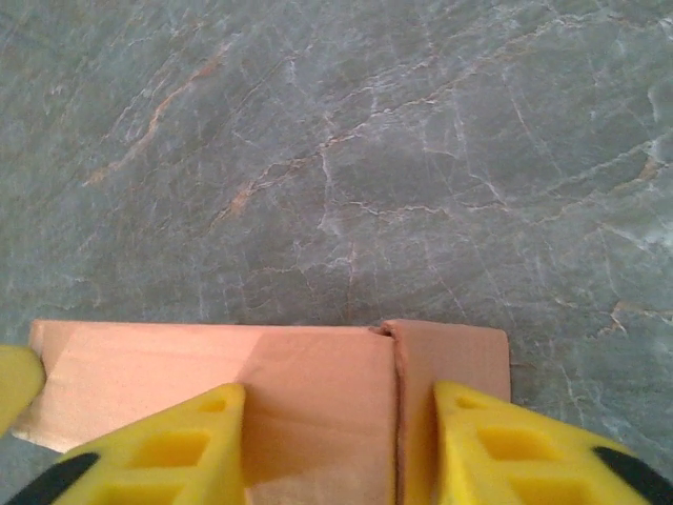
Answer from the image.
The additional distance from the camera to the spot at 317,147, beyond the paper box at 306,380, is 5 inches.
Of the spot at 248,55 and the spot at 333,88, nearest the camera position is the spot at 333,88.
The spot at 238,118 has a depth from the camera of 10 inches.
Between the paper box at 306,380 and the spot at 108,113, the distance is 13 inches.
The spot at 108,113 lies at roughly 13 inches from the camera.
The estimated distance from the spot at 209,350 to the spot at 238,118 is 7 inches.
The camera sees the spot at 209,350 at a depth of 4 inches.
